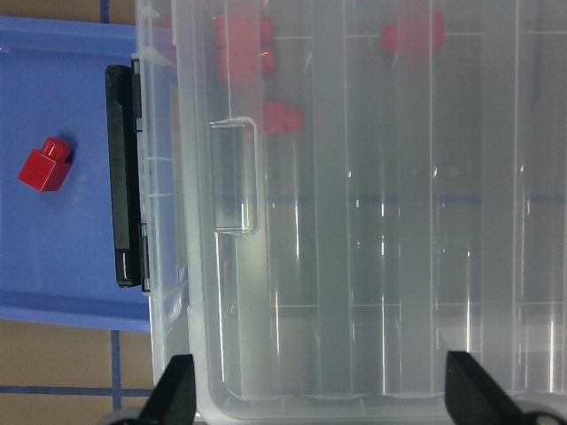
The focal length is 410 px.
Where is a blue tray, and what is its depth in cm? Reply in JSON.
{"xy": [56, 236], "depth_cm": 48.3}
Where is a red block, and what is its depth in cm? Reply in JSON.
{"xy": [46, 167], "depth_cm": 44.7}
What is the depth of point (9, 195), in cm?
47.9
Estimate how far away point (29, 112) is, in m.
0.47
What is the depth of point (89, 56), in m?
0.46
